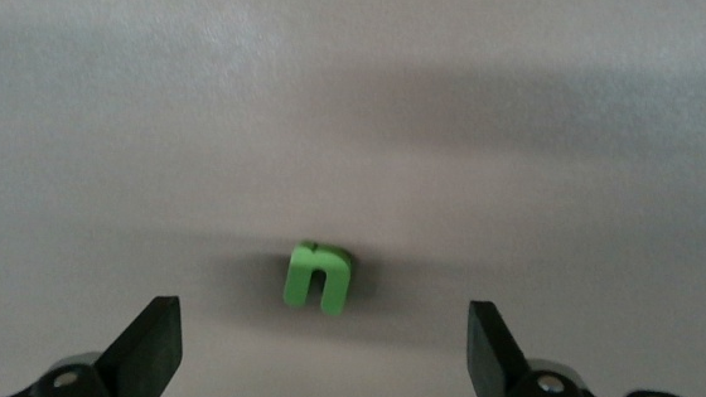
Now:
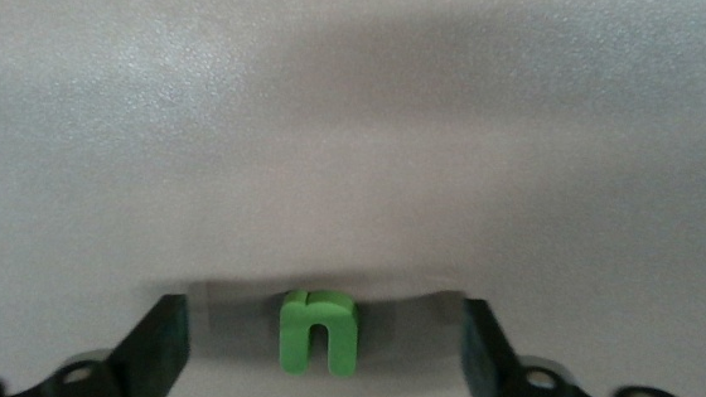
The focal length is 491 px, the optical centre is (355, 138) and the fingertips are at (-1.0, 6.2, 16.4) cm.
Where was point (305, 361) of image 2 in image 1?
[305, 296]
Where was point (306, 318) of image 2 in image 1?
[312, 262]
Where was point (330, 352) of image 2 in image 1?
[325, 294]
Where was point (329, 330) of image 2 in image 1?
[327, 276]
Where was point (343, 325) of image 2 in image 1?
[339, 274]
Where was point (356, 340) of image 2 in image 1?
[347, 287]
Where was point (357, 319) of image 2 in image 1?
[351, 270]
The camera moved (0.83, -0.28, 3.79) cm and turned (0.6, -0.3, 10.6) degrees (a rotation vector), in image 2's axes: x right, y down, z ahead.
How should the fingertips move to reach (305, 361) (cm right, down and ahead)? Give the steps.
Same point in image 1: (305, 296)
Lens distortion: small
Corrected for the turn = (305, 296) rotated by (-0.6, 0.3, -10.6) degrees = (338, 308)
Disparity in y = 308 - 361 = -53 px
Pixels from centre = 308 - 138 = 170 px
Depth = (focal length * move down - pixels from centre * move ahead) / disparity = (491 * (-0.28) - 170 * 3.79) / (-53) = (-137.48 - 644.3) / (-53) = -781.78 / (-53) = 14.8 cm
Right of the camera = (x - centre x) * depth / focal length = (305 - 355) * 14.8 / 491 = -1.5 cm
Down from the camera = (y - centre y) * depth / focal length = (361 - 138) * 14.8 / 491 = 6.7 cm
Offset = (right, down, depth) - fingertips = (-1.5, 6.7, 14.8) - (-1.0, 6.2, 16.4) = (-0.5, 0.5, -1.6) cm
Would the fingertips close on that exact spot? yes
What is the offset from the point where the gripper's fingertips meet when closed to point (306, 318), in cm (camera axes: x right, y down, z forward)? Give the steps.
Same point in image 1: (312, 262)
Lens distortion: small
Corrected for the turn = (312, 262) rotated by (-0.6, 0.3, -10.6) degrees = (339, 273)
Disparity in y = 273 - 318 = -45 px
Pixels from centre = 273 - 138 = 135 px
Depth = (focal length * move down - pixels from centre * move ahead) / disparity = (491 * (-0.28) - 135 * 3.79) / (-45) = (-137.48 - 511.65) / (-45) = -649.13 / (-45) = 14.4 cm
Right of the camera = (x - centre x) * depth / focal length = (306 - 355) * 14.4 / 491 = -1.4 cm
Down from the camera = (y - centre y) * depth / focal length = (318 - 138) * 14.4 / 491 = 5.3 cm
Offset = (right, down, depth) - fingertips = (-1.4, 5.3, 14.4) - (-1.0, 6.2, 16.4) = (-0.4, -0.9, -2.0) cm
Would the fingertips close on that exact spot? maybe
